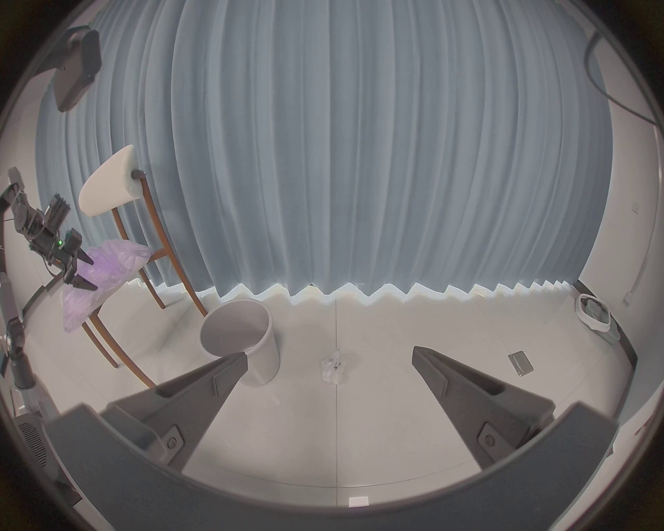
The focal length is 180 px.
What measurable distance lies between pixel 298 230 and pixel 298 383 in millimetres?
574

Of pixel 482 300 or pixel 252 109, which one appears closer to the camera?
pixel 252 109

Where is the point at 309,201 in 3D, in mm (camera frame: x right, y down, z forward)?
(-81, -255, 683)

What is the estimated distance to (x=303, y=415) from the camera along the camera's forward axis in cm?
44.3

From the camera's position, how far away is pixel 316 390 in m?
0.51

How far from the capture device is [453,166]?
1.736 ft

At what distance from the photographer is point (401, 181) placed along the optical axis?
1.908ft

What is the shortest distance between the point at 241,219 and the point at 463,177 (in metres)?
0.89

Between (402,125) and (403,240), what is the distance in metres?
0.44

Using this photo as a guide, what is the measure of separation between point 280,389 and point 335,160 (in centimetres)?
78.2

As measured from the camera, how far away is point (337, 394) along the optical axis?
0.50 meters

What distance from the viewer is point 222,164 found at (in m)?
0.54

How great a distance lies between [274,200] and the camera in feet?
2.18

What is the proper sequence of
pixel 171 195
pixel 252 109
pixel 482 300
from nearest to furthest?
pixel 252 109, pixel 171 195, pixel 482 300

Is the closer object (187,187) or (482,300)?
(187,187)

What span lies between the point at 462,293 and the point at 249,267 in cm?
110.8

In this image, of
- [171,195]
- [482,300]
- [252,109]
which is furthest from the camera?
[482,300]

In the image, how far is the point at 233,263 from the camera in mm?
873

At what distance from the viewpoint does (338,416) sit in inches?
17.34

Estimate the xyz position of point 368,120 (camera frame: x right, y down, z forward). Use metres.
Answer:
(0.132, -0.497, 0.505)

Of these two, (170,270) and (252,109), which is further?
(170,270)

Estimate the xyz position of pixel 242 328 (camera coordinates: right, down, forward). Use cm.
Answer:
(-32.1, 23.1, 60.2)

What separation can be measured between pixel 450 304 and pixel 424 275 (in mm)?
201
